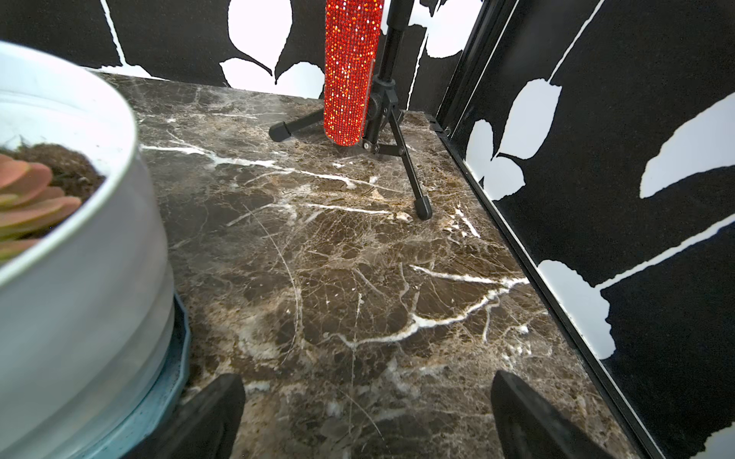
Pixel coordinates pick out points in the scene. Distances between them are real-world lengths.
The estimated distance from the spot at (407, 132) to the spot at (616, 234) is 25.8 centimetres.
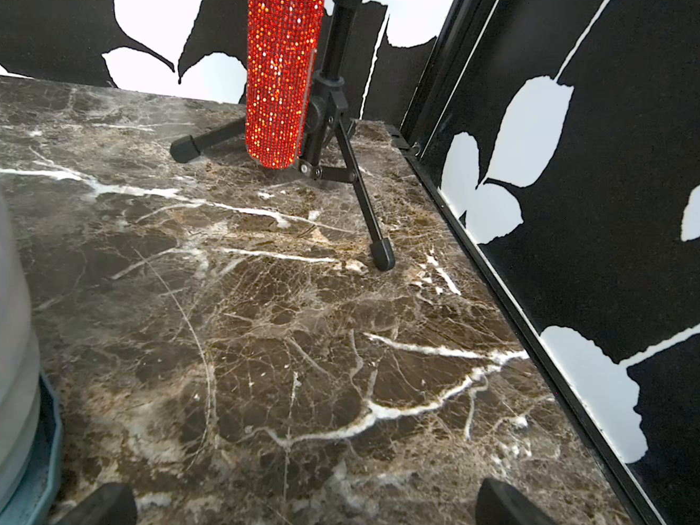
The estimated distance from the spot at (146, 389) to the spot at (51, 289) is 7.9 centimetres.
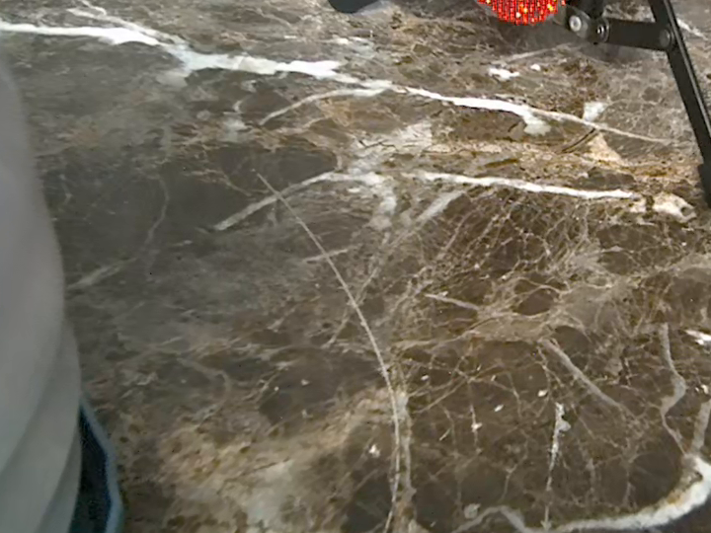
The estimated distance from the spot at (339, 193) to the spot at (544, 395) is 9.6 centimetres.
